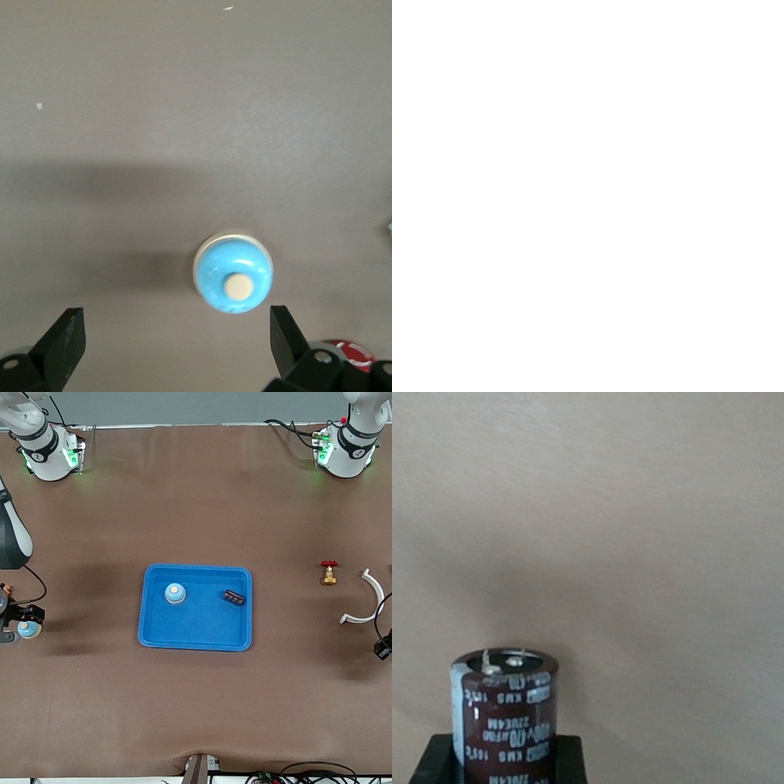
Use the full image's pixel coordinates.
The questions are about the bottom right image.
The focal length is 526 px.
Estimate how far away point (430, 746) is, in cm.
15.3
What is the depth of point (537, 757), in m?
0.14
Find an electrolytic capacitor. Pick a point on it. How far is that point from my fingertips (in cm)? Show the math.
Where the fingertips would meet: at (504, 783), depth ~ 16.4 cm
Electrolytic capacitor: at (503, 722), depth ~ 13.5 cm
Ahead = object depth - fingertip depth = 13.5 - 16.4 = -2.9 cm
Right of the fingertips ~ 0.2 cm
Down from the fingertips ~ -2.7 cm
Total distance = sqrt(ahead**2 + right**2 + down**2) = sqrt((-2.9)**2 + 0.2**2 + (-2.7)**2) = 4.0 cm
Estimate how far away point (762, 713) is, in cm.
17.5
